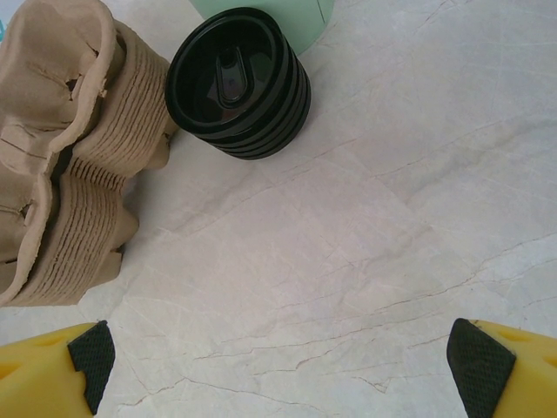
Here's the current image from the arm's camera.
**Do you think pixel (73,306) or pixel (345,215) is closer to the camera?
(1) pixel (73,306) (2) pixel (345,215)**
(2) pixel (345,215)

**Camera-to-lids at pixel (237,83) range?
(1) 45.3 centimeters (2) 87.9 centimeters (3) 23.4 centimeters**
(3) 23.4 centimeters

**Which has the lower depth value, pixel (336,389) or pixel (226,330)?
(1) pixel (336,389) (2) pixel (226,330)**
(1) pixel (336,389)

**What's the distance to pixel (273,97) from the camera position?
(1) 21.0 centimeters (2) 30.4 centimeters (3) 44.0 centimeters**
(1) 21.0 centimeters

